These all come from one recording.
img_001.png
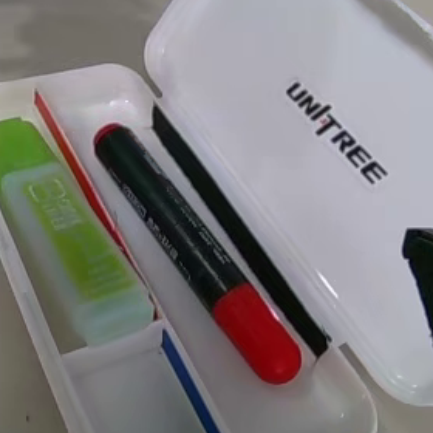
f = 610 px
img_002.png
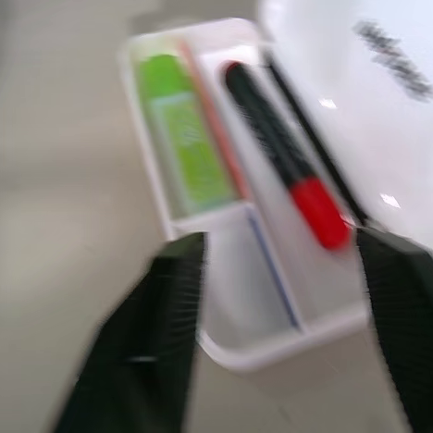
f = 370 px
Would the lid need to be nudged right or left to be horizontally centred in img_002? left
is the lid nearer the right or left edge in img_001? right
